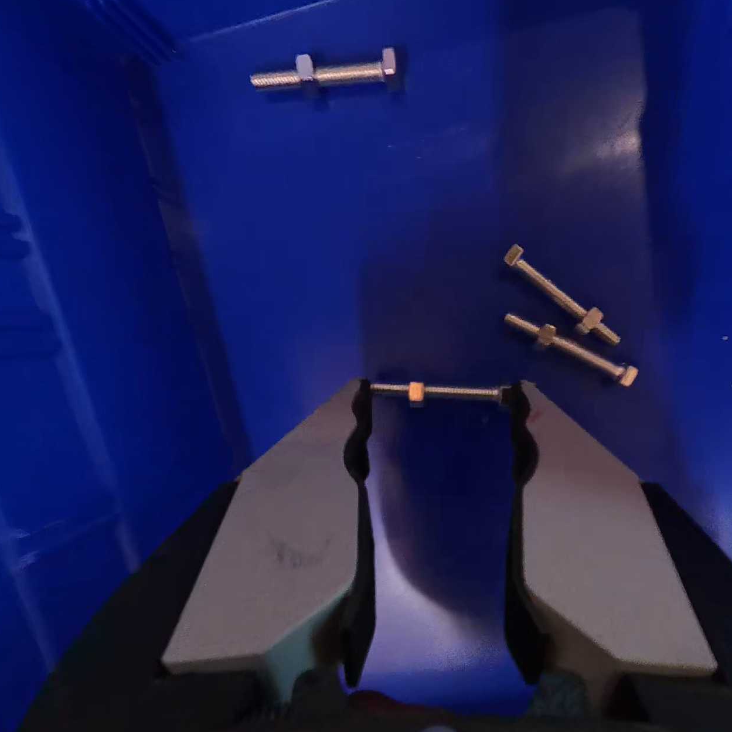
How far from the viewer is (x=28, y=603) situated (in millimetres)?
113

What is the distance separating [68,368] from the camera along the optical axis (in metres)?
0.139

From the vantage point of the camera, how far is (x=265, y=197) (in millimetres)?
172

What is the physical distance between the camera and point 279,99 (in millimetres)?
168

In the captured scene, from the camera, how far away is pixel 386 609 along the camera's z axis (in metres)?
0.172

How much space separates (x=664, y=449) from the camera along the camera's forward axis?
0.142m

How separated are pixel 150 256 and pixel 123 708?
141 millimetres

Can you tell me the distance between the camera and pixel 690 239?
138 mm

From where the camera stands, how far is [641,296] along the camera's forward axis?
14.3 centimetres

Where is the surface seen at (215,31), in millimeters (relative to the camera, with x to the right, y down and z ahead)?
(-42, -100, 171)

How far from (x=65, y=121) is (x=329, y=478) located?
129 millimetres

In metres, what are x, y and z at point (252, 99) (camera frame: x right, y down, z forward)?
(-0.032, -0.081, 0.170)

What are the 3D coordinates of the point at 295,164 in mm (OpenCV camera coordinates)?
(-19, -62, 168)

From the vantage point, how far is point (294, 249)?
0.171 metres
